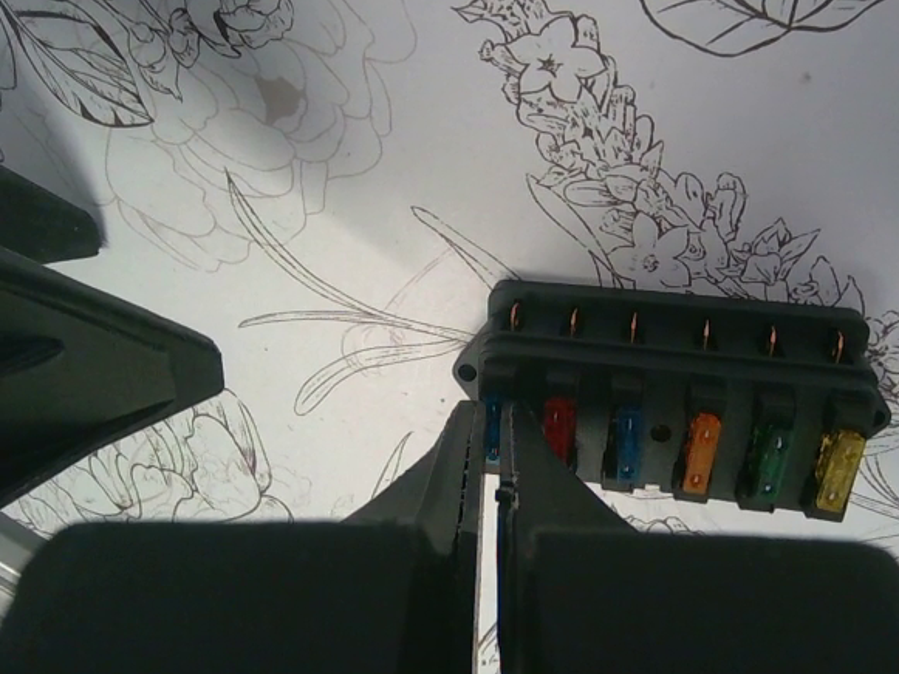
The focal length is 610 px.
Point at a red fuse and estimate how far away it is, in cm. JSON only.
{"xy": [559, 408], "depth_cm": 14.4}
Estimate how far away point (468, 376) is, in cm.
17.2
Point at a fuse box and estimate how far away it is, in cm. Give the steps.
Pixel: (745, 401)
Opposite edges: (455, 364), (886, 421)
Span in the image = √((886 - 455)² + (421 - 364)²) = 435 px
Physical span ≈ 10.9 cm
Depth = focal length · physical span / span in the image = 610 · 10.9 / 435 = 15.3 cm
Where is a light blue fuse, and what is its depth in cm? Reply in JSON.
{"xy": [627, 422], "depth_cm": 14.4}
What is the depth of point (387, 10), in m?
0.145
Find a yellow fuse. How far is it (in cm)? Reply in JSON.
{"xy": [837, 466], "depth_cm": 13.9}
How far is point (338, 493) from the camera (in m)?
0.214
